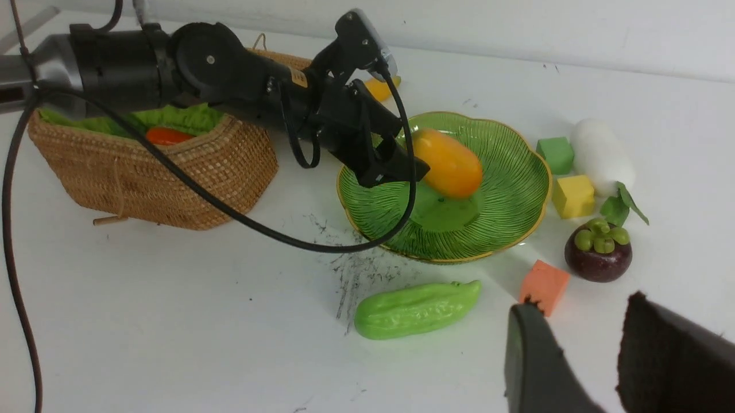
pixel column 104, row 184 depth value: 24.2 inches
estimated depth of pixel column 103, row 169: 23.2 inches
depth of pixel column 134, row 363: 20.9 inches
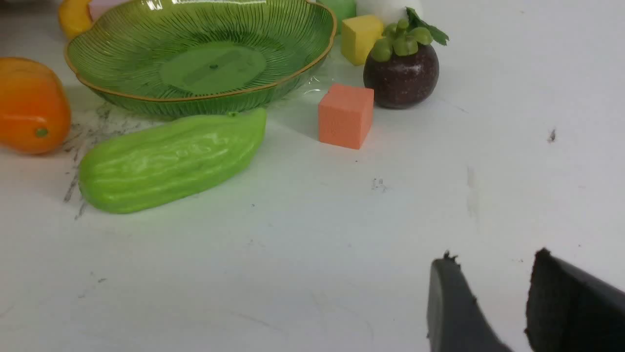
pixel column 31, row 326 depth value: 9.5 inches
estimated depth of pixel column 527, row 214: 11.5 inches
depth of pixel column 32, row 324: 9.5 inches
